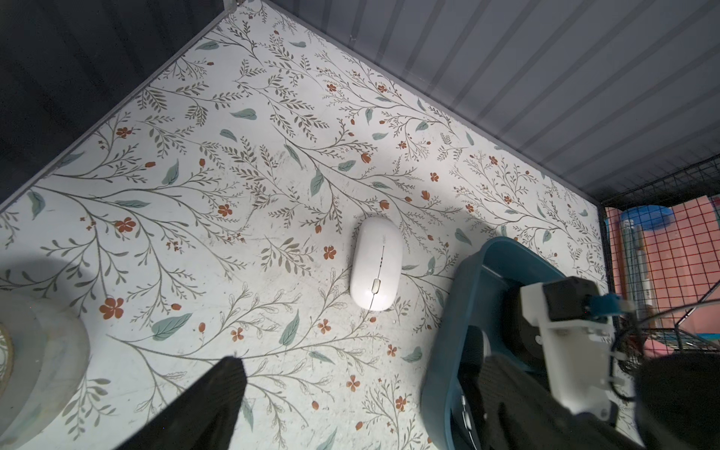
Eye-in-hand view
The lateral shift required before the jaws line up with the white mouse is 2.3 cm right.
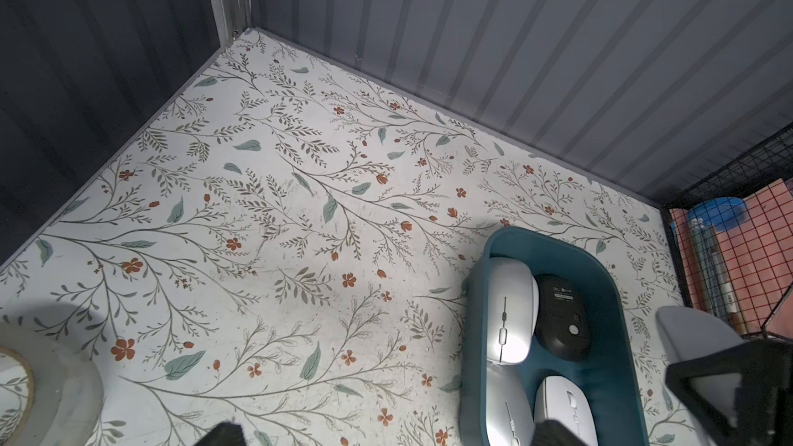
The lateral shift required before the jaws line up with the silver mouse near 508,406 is 11.9 cm right.
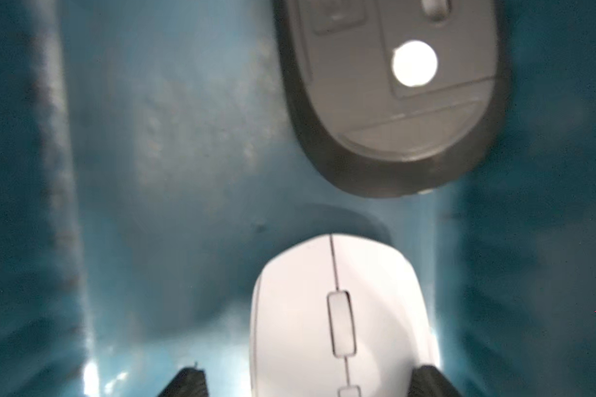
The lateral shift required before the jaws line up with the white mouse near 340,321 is 1.1 cm right.
